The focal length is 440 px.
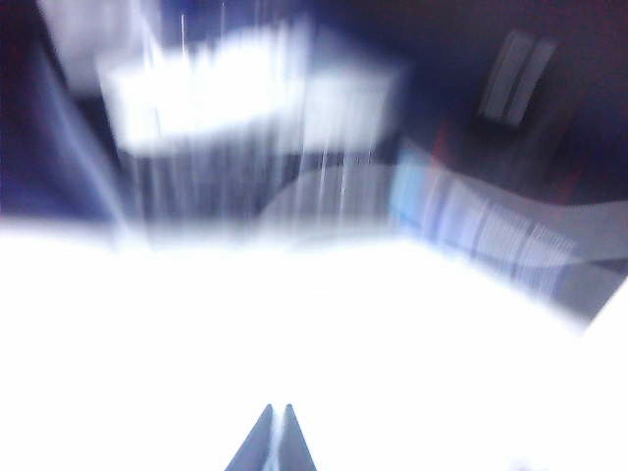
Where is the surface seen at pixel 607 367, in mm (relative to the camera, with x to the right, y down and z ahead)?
(198, 92, 308)

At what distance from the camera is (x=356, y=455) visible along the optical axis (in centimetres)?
28.5

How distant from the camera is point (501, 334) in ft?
1.087

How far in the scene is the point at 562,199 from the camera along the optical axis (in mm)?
395

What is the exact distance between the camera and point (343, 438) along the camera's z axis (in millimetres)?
293

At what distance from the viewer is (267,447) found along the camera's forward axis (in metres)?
0.083

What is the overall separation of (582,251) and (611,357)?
0.296ft

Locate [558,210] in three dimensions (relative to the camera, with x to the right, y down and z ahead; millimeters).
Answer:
(209, -21, 392)

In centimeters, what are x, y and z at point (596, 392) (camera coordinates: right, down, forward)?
(18.4, 10.5, 29.8)

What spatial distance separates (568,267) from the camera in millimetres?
358

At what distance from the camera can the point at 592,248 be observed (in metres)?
0.366

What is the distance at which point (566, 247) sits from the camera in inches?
14.53

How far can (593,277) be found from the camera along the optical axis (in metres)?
0.351
